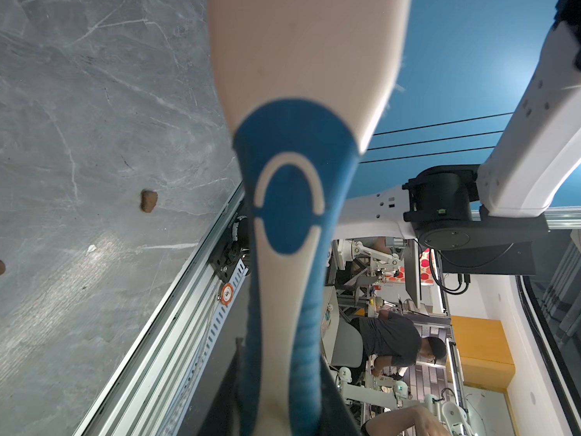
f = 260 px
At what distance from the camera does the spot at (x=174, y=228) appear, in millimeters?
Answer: Estimated at 395 millimeters.
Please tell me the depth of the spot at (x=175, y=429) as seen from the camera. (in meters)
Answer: 0.390 meters, roughly.
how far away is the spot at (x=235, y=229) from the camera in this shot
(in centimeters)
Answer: I'd say 53.2 centimeters.
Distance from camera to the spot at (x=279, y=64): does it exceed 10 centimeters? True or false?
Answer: False
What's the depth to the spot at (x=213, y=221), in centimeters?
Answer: Its depth is about 48.3 centimeters.
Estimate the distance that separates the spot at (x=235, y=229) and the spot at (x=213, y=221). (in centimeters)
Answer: They're about 6.0 centimeters apart.
